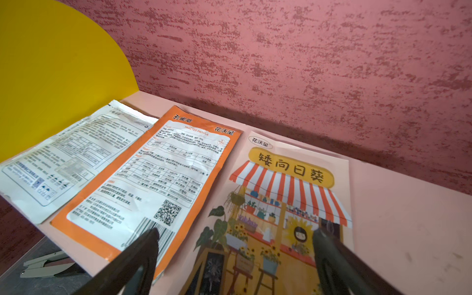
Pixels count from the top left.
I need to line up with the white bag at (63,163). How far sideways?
left by 0.176 m
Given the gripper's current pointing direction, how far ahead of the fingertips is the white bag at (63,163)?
roughly 0.080 m
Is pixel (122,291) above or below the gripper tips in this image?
below
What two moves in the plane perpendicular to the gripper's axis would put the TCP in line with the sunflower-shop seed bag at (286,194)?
right by 0.049 m, then down by 0.021 m
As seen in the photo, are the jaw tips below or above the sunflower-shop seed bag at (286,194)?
below
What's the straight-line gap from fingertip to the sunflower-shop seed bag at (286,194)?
roughly 0.079 m
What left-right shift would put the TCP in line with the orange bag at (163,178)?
left by 0.069 m
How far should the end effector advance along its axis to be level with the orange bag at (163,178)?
roughly 0.068 m
